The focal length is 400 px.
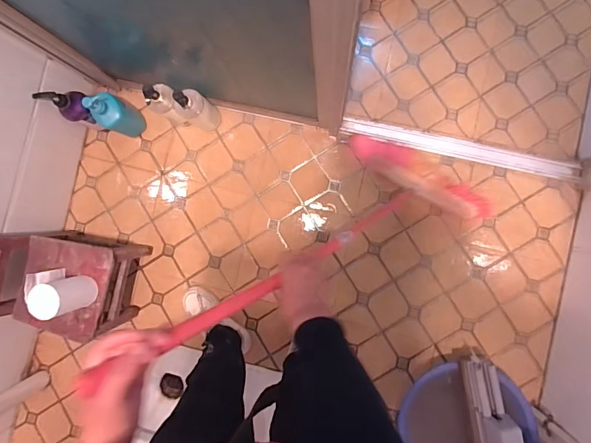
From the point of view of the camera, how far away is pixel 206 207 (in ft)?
4.141

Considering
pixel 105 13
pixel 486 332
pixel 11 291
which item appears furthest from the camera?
pixel 486 332

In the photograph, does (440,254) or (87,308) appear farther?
(440,254)

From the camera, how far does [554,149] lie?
1.221m

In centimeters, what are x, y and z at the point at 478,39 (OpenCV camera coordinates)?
(58.3, -58.1, 124.0)

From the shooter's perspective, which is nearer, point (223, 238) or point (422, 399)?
point (422, 399)

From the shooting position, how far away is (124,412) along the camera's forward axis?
392 millimetres

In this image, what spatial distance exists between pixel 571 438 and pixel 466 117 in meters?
0.885

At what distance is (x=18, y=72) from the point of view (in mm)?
967

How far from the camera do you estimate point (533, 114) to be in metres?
1.219

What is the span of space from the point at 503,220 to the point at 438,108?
0.390 metres

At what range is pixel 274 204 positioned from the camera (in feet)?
4.036

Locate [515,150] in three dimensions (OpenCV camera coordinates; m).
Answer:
(0.679, -0.223, 1.230)

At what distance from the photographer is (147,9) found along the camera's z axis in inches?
40.36

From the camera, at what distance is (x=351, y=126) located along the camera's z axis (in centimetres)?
118.3

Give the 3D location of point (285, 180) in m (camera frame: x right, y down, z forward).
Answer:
(-0.031, -0.130, 1.228)

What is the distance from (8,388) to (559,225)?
5.533ft

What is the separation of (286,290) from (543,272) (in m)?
0.944

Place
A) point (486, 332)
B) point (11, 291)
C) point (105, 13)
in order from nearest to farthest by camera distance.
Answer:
1. point (105, 13)
2. point (11, 291)
3. point (486, 332)

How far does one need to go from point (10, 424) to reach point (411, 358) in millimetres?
1240

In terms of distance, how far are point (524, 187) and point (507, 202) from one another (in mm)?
62

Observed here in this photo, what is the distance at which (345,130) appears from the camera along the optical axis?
118.8 cm

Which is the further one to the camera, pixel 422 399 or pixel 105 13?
pixel 422 399
